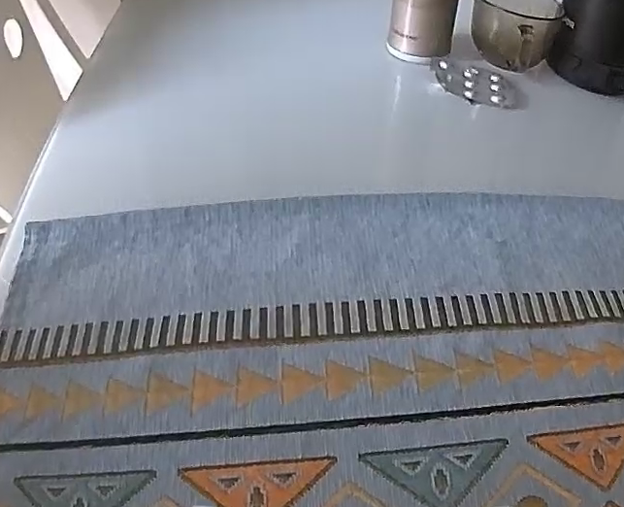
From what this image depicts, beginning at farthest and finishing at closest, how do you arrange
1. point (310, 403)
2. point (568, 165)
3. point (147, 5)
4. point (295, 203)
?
point (147, 5) → point (568, 165) → point (295, 203) → point (310, 403)

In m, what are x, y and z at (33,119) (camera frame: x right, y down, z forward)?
(-0.345, -0.179, 0.681)

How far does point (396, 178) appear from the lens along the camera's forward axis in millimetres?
478

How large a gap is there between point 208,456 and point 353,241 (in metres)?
0.186

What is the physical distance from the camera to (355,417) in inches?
12.82

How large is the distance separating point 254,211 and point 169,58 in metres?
0.294

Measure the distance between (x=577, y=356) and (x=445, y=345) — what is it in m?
0.090

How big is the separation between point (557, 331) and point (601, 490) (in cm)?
11.3

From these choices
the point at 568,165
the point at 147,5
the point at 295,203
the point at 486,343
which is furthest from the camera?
the point at 147,5

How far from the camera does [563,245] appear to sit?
0.430m

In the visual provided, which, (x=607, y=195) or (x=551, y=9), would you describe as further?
(x=551, y=9)

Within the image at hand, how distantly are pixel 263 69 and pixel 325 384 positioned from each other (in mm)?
383

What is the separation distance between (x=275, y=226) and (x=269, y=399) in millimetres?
142

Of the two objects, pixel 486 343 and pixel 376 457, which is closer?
pixel 376 457

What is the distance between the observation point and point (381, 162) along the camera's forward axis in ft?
1.610

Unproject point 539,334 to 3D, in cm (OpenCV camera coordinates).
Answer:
(14.8, 5.0, 36.9)

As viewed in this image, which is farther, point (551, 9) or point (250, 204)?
point (551, 9)

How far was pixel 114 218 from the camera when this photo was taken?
0.427 m

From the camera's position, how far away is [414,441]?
1.033 ft

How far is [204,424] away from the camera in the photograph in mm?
321

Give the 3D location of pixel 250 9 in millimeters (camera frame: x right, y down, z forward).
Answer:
(-80, -319, 727)

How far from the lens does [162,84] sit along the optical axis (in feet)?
1.926

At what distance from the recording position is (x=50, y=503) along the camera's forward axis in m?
0.284
